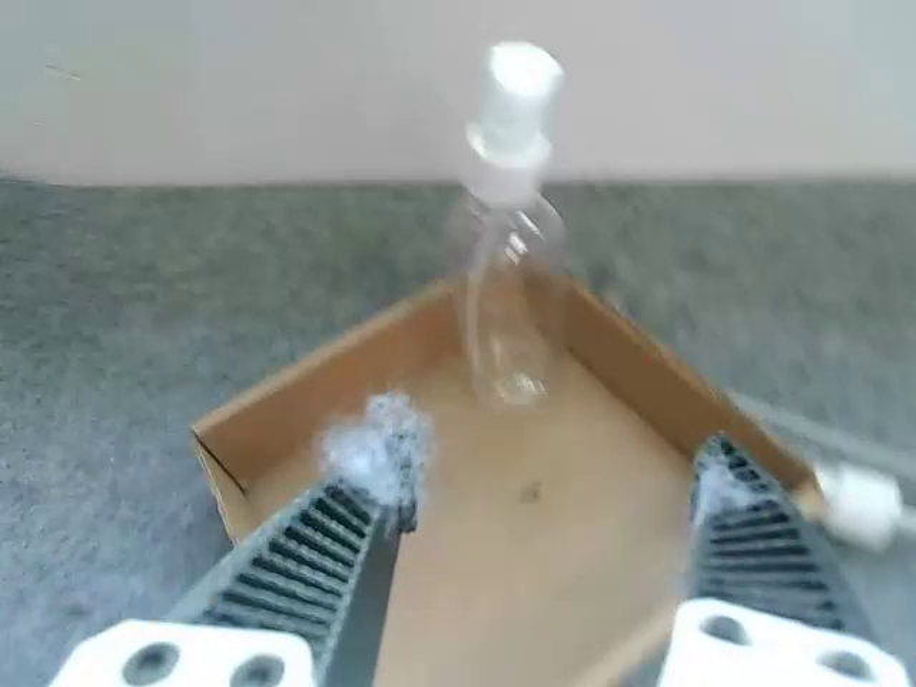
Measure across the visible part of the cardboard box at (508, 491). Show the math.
Actual size ≈ 15.6 cm
Endpoints: (351, 332), (657, 641)
Apparent size = √((657 - 351)² + (641 - 332)²) = 435 px
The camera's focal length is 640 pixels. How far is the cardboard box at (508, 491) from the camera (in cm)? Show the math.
Depth = focal length × actual size / apparent size = 640 × 15.6 / 435 = 23.0 cm
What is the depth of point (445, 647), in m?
0.219
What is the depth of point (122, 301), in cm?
36.1
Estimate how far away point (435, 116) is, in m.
0.345
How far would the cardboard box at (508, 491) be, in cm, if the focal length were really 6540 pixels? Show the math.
Depth = focal length × actual size / apparent size = 6540 × 15.6 / 435 = 234.5 cm
